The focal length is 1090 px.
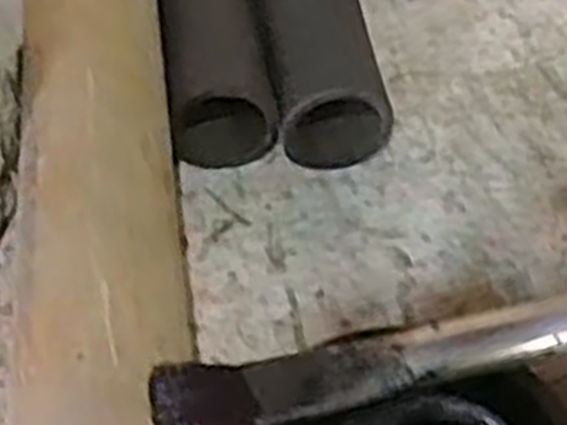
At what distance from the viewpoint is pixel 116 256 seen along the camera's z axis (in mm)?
424

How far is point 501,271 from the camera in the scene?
0.513 m

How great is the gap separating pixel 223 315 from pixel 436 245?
10.9cm

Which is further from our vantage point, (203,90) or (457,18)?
(457,18)

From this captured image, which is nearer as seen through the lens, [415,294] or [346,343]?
[346,343]

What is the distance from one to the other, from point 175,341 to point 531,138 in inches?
9.85

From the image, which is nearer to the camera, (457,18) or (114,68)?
(114,68)

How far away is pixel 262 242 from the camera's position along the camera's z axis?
1.717 feet

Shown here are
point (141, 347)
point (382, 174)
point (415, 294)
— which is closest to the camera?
point (141, 347)

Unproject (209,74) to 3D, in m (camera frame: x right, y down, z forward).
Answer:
(-0.036, -0.067, 0.531)

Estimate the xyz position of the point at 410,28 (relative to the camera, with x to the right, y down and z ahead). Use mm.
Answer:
(73, -106, 631)

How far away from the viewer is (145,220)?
1.449 ft

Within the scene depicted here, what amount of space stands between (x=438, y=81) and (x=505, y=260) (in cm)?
12.7

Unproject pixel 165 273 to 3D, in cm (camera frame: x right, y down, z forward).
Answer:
(-4.7, 2.4, 43.3)

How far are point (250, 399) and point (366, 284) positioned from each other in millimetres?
175

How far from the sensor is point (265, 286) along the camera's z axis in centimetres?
50.5

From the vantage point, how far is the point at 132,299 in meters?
0.411

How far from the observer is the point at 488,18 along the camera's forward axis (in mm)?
638

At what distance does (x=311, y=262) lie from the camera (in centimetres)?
51.5

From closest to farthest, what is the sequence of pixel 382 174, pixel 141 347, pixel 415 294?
pixel 141 347
pixel 415 294
pixel 382 174

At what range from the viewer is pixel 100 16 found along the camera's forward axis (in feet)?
1.731

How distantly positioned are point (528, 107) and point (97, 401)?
31.4cm
